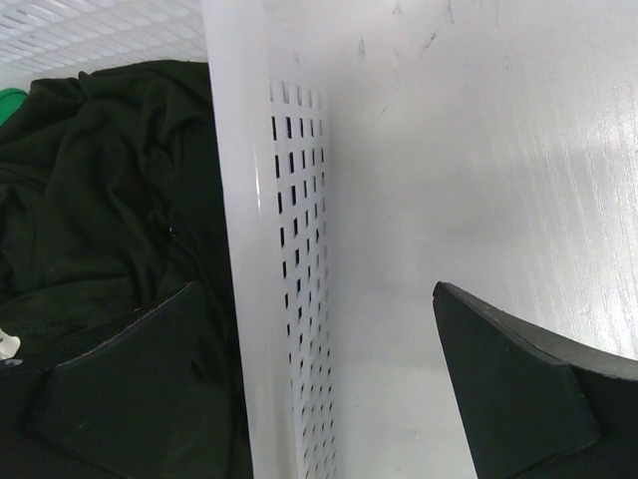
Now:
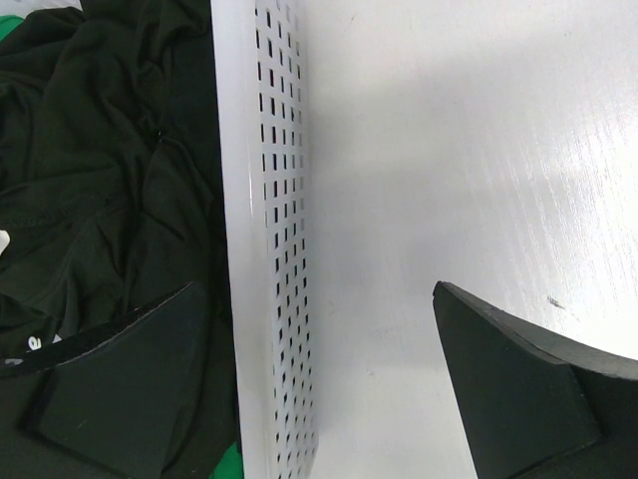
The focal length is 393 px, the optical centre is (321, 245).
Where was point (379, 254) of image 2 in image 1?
[409, 360]
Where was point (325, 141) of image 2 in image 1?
[351, 237]
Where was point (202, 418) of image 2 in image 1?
out of view
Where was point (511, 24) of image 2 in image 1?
[574, 141]
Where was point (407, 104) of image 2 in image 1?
[445, 211]
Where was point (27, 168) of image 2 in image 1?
[33, 271]
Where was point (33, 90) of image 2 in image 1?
[34, 187]
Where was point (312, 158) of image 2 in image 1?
[336, 253]
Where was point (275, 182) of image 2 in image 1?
[301, 331]
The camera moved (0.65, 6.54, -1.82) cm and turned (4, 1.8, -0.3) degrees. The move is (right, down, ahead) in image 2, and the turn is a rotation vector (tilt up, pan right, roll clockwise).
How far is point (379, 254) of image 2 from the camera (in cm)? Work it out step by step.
In image 1: (409, 360)
Lens distortion: small
Corrected for the turn = (409, 360) rotated by (-4, -1.8, 0.3) degrees = (397, 390)
Shift in y = 390 - 254 = 136 px
Pixels from centre = 390 - 245 = 145 px
Depth = (focal length · move down - pixels from centre · move ahead) / shift = (393 · 6.54 - 145 · (-1.82)) / 136 = (2570.22 - (-263.9)) / 136 = 2834.12 / 136 = 20.8 cm
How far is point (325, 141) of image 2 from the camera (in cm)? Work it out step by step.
In image 1: (351, 237)
Lens distortion: small
Corrected for the turn = (351, 237) rotated by (-4, -1.8, 0.3) degrees = (339, 265)
Shift in y = 265 - 141 = 124 px
Pixels from centre = 265 - 245 = 20 px
Depth = (focal length · move down - pixels from centre · move ahead) / shift = (393 · 6.54 - 20 · (-1.82)) / 124 = (2570.22 - (-36.4)) / 124 = 2606.62 / 124 = 21.0 cm
